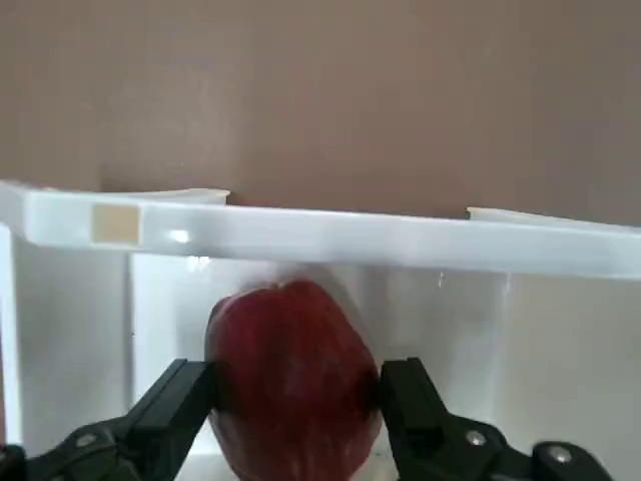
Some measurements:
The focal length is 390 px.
Prompt: When you look at this picture and think about how far things are from the camera, which would you say is nearer, the white box at x=299, y=235 or the red apple at x=291, y=386?
Response: the white box

Prompt: What's the depth of the surface at x=466, y=274 in this frame? Round it.
Response: 20 centimeters

Prompt: Say the depth of the surface at x=457, y=289. Round it.
Response: 20 centimeters

Prompt: does the surface at x=86, y=293 exceed 20 centimeters in distance from the camera
Return a boolean.
Response: false

Prompt: quick q: the surface at x=559, y=269 farther from cam than the surface at x=233, y=173? Return a boolean.
Response: false

Prompt: how much behind the surface at x=249, y=347 is the surface at x=599, y=96
Round it.
Response: 7 centimeters

